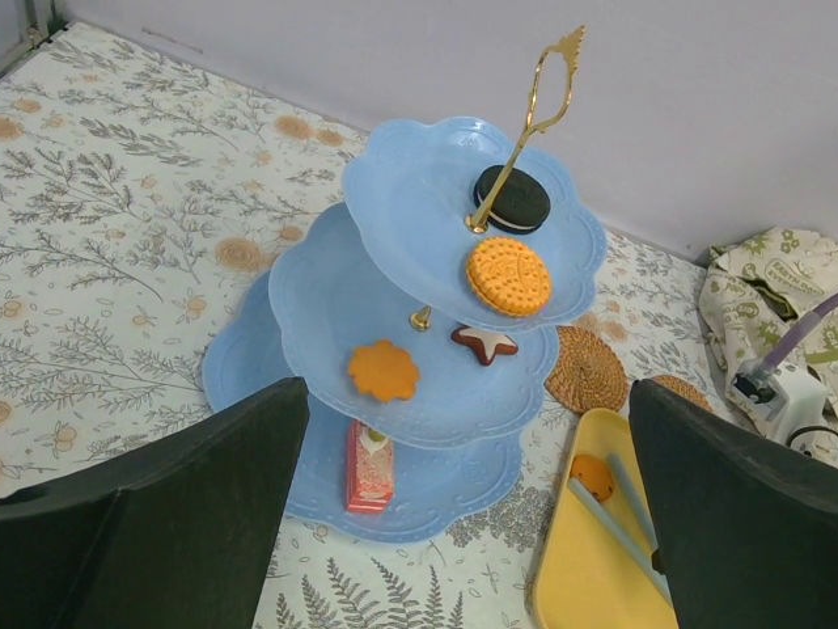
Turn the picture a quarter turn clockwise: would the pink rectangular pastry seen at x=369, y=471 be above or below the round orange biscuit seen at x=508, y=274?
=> above
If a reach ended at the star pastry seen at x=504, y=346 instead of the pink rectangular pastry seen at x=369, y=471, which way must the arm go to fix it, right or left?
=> left
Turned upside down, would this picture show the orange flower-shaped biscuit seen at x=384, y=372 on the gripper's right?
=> yes
